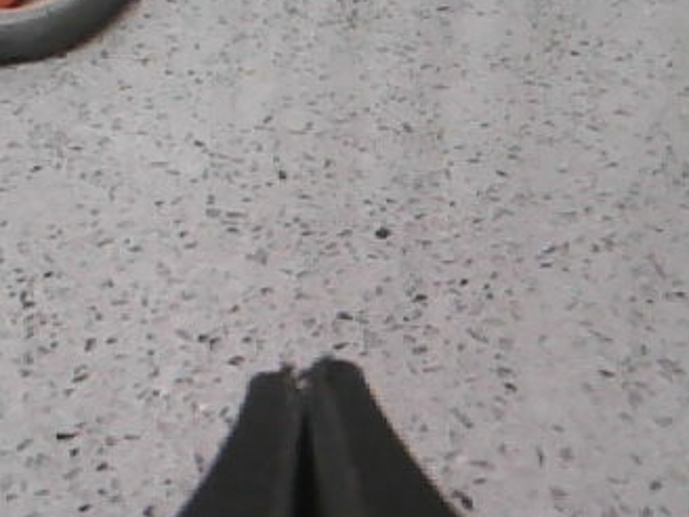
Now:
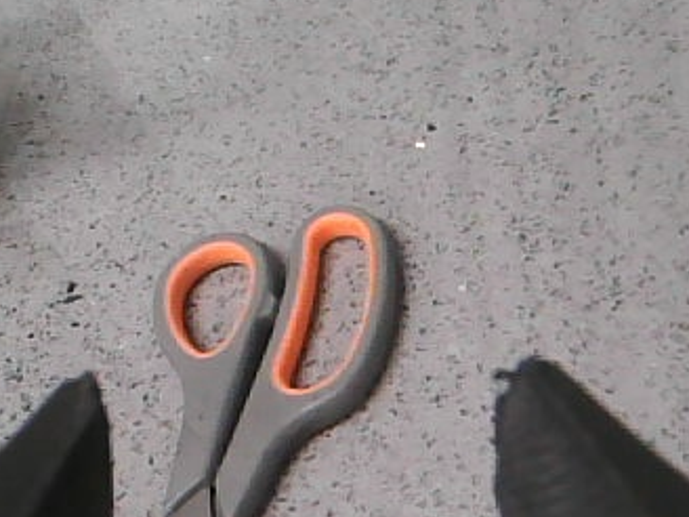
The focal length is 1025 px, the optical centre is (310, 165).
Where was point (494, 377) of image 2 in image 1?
[210, 55]
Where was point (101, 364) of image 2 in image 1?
out of view
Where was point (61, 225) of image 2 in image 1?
out of view
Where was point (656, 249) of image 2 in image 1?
out of view
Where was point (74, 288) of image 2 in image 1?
out of view
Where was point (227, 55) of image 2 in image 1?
out of view
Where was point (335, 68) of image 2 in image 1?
out of view
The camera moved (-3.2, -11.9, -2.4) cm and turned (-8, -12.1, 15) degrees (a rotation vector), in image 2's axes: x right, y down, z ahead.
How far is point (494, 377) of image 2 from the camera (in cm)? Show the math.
Match in image 1: (210, 55)
Lens distortion: small
Corrected for the turn = (210, 55) rotated by (8, 12.1, -15) degrees = (381, -90)
Disparity in y = -90 - 377 = -467 px
Pixels from centre = -90 - 165 = -255 px
Depth = (focal length · move down - pixels from centre · move ahead) / disparity = (1025 · (-11.9) - (-255) · (-2.4)) / (-467) = (-12197.5 - 612) / (-467) = -12809.5 / (-467) = 27.4 cm
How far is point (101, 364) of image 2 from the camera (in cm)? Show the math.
Match in image 1: out of view, so can't triangulate
Estimated depth ≈ 32.2 cm
